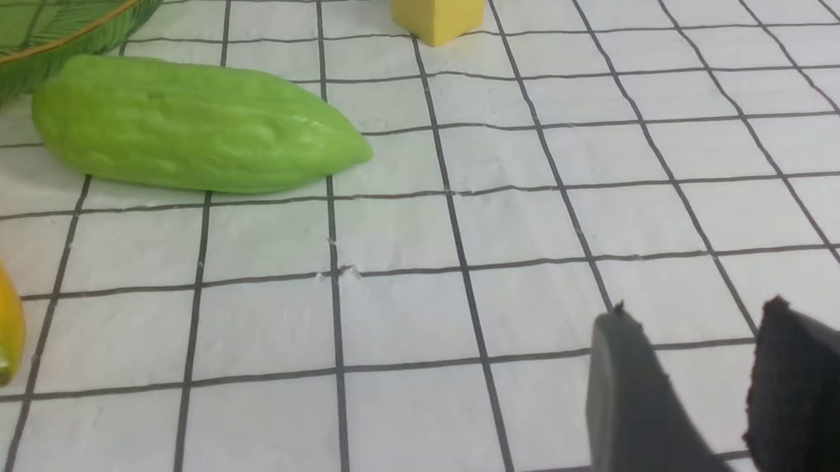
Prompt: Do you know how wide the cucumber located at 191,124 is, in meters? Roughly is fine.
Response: 0.05 m

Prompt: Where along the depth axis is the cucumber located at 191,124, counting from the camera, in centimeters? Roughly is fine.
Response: 28 cm

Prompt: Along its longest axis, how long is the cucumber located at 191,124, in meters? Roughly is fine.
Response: 0.13 m

